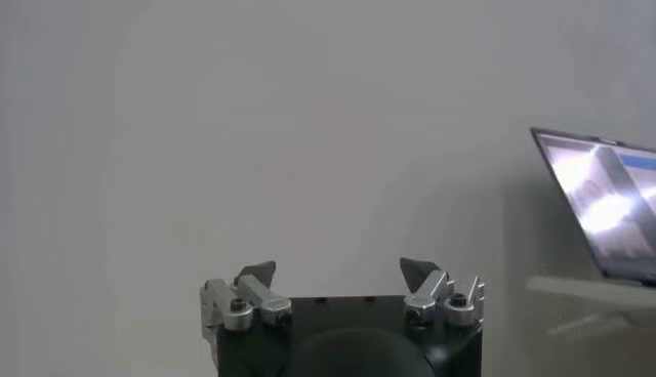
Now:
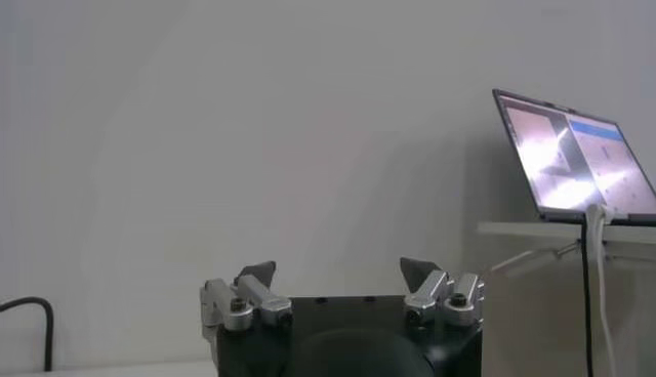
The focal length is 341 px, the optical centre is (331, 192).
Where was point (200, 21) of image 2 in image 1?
[222, 77]
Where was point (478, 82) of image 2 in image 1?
[511, 117]
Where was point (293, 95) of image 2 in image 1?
[318, 145]
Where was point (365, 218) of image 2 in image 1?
[398, 271]
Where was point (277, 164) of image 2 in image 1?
[303, 218]
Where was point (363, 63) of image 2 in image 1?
[389, 106]
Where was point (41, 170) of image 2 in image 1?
[63, 239]
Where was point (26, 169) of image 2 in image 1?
[49, 239]
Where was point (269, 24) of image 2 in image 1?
[291, 74]
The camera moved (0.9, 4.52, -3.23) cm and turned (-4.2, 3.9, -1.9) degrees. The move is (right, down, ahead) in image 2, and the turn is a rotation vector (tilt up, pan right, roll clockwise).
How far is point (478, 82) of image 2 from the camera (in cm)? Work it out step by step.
In image 1: (511, 117)
Lens distortion: small
Without the rotation = (511, 117) rotated by (4.2, -3.9, 1.9) degrees = (488, 99)
Disparity in y = 99 - 82 = 17 px
Pixels from centre = 99 - 192 = -93 px
Depth = (focal length * move down - pixels from centre * move ahead) / disparity = (341 * 4.52 - (-93) * (-3.23)) / 17 = (1541.32 - 300.39) / 17 = 1240.93 / 17 = 73.0 cm
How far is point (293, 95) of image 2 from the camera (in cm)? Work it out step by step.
In image 1: (318, 145)
Lens distortion: small
Without the rotation = (318, 145) rotated by (4.2, -3.9, 1.9) degrees = (296, 118)
Disparity in y = 118 - 95 = 23 px
Pixels from centre = 118 - 192 = -74 px
Depth = (focal length * move down - pixels from centre * move ahead) / disparity = (341 * 4.52 - (-74) * (-3.23)) / 23 = (1541.32 - 239.02) / 23 = 1302.3 / 23 = 56.6 cm
